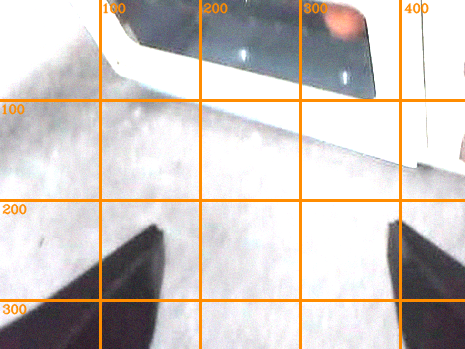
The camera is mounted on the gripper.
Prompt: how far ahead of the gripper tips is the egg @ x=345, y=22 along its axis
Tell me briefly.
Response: The egg @ x=345, y=22 is 25.3cm ahead.

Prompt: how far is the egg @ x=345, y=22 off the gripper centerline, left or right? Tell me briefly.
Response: That's 4.7cm to the right.

